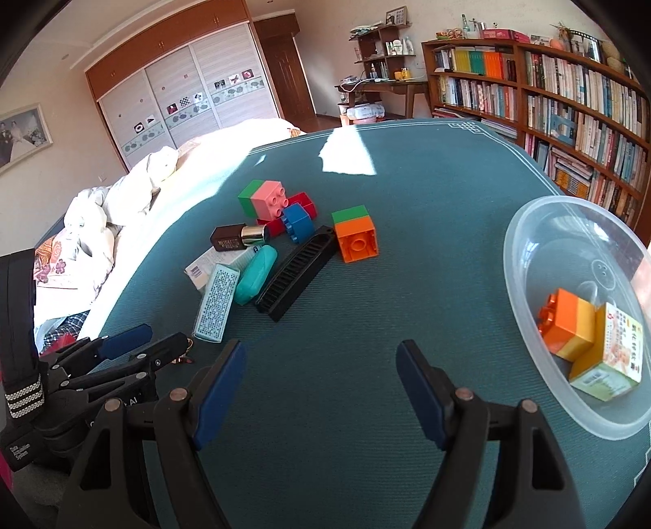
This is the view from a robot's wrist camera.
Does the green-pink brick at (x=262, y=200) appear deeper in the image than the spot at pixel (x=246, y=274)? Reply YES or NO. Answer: YES
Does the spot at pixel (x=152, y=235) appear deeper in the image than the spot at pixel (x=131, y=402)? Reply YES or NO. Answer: YES
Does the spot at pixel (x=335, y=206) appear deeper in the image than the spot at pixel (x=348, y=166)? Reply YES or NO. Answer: NO
